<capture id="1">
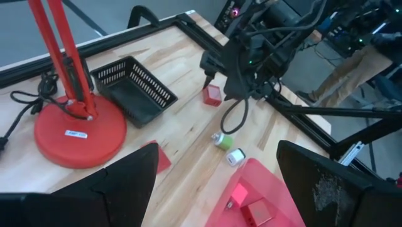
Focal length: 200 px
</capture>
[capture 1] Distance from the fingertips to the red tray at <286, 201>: 43 cm.
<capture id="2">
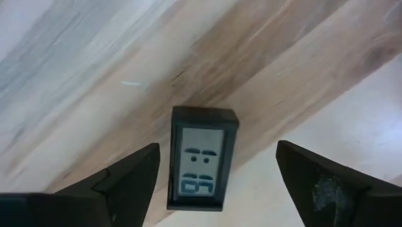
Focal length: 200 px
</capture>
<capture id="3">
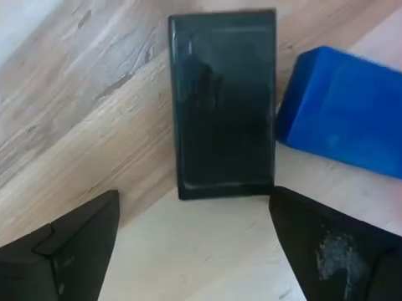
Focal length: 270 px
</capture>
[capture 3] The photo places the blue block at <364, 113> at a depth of 9 cm.
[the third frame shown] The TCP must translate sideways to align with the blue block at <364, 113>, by 6 cm to the right.
